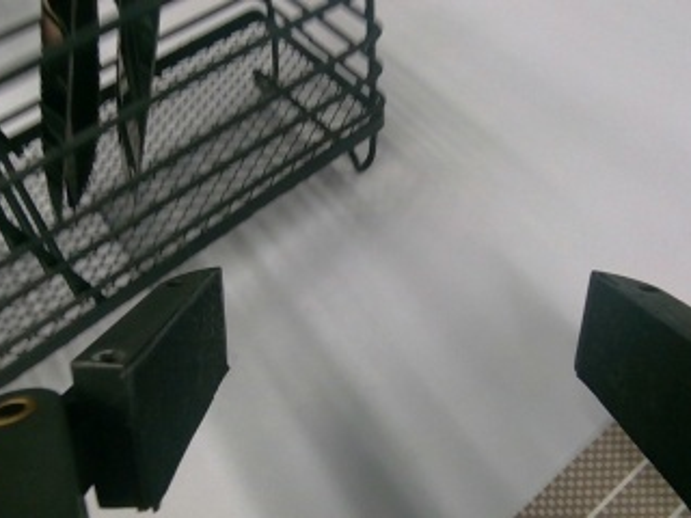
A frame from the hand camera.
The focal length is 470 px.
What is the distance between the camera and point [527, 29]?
8.3 inches
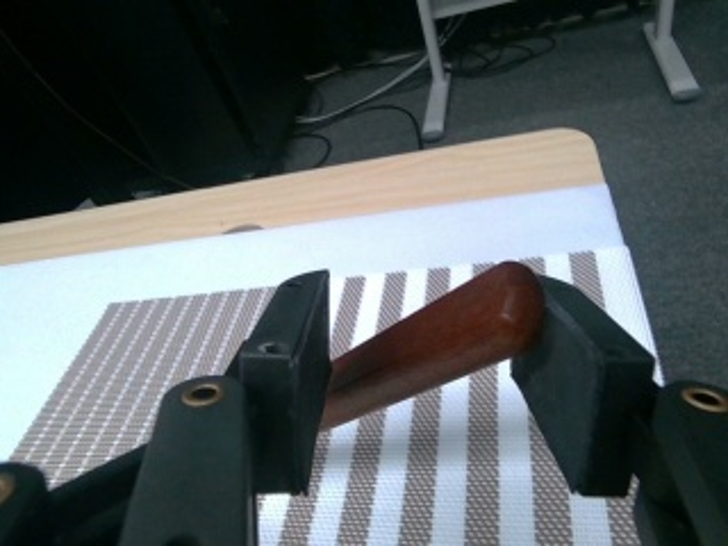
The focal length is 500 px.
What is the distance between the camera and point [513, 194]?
12.0 inches
